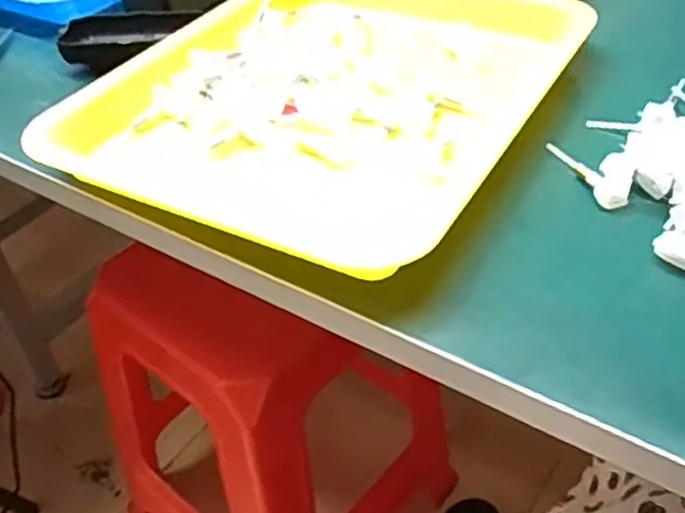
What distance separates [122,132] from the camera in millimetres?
458

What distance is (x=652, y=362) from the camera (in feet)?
1.020

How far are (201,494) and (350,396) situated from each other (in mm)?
398

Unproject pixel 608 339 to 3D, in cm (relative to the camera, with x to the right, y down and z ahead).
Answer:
(11.8, 3.7, 32.1)

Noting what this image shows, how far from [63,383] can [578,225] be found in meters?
1.119

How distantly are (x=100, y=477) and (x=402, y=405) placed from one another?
0.545 m

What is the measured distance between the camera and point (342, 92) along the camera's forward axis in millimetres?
476

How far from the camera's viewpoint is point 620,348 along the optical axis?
1.040 ft

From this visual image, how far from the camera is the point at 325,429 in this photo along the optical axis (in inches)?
33.80

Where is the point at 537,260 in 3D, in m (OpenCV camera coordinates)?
(0.098, 0.002, 0.362)

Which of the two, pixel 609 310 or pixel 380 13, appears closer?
pixel 609 310

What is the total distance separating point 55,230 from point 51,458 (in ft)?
1.370

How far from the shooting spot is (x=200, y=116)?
1.549 feet

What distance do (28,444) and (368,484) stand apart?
25.46 inches

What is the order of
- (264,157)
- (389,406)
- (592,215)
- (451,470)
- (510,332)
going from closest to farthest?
(510,332) < (592,215) < (264,157) < (389,406) < (451,470)

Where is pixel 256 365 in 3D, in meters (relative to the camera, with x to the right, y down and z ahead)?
(-0.080, 0.101, 0.670)

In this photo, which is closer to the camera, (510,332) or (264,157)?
(510,332)

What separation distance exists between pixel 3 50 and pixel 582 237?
1.550ft

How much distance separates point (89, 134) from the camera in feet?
1.457

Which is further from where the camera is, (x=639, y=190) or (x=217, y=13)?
(x=217, y=13)

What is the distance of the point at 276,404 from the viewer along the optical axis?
0.681 meters

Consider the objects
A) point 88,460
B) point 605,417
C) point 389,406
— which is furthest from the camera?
point 88,460

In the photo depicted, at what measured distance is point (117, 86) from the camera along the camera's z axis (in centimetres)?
47.6
